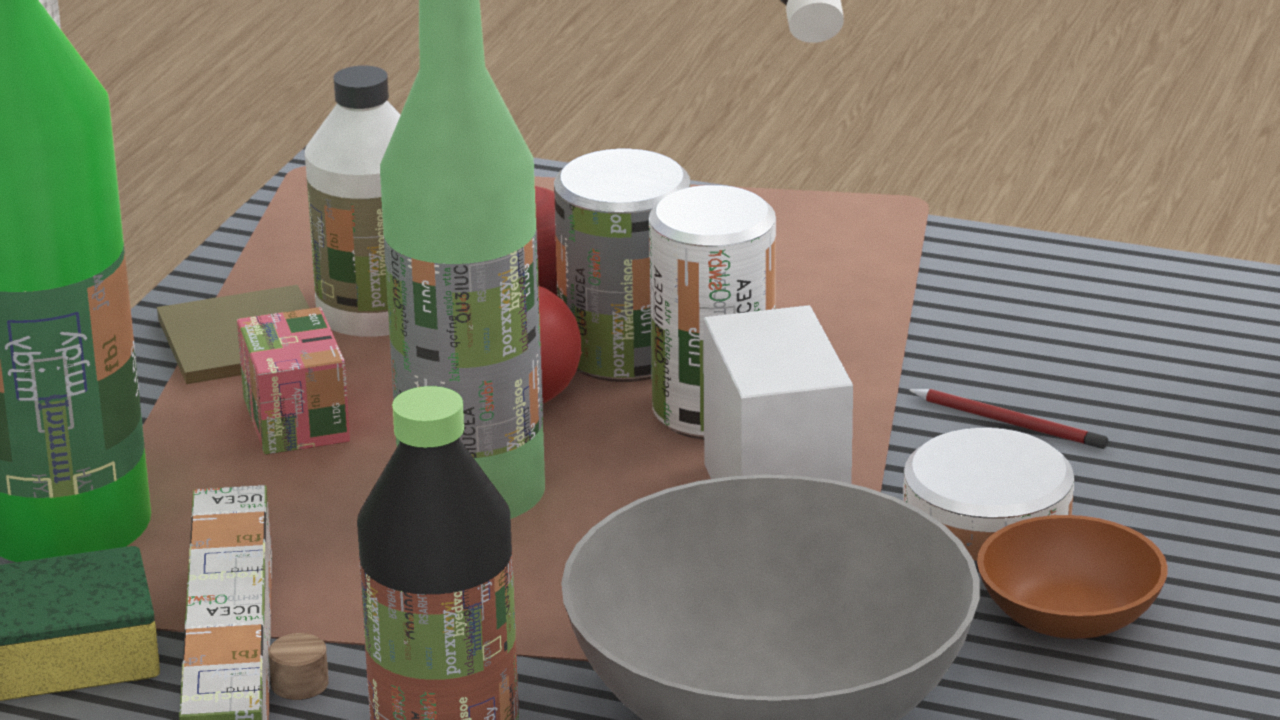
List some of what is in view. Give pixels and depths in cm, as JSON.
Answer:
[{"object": "can", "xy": [987, 482], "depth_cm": 163.7}]

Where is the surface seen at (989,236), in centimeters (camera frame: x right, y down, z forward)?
(20.8, -7.4, 195.5)

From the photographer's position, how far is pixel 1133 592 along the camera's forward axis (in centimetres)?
159.3

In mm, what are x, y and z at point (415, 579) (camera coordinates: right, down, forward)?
(-96, 94, 1409)

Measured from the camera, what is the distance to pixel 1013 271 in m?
1.914

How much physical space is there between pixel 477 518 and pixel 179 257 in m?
1.922

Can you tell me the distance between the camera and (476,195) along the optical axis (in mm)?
1585

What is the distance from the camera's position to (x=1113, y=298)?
1883mm

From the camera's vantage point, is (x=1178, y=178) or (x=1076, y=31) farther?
(x=1076, y=31)

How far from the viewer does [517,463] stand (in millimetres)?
1667

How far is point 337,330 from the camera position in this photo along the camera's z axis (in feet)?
6.100

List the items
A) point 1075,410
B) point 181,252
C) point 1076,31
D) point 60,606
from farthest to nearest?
point 1076,31
point 181,252
point 1075,410
point 60,606

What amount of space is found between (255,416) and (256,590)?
0.222 metres

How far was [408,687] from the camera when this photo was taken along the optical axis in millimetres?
1438

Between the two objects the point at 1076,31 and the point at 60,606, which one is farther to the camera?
the point at 1076,31

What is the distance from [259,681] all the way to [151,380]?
375 millimetres

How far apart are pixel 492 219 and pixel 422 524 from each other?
0.237 metres

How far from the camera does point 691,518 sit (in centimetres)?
157.4
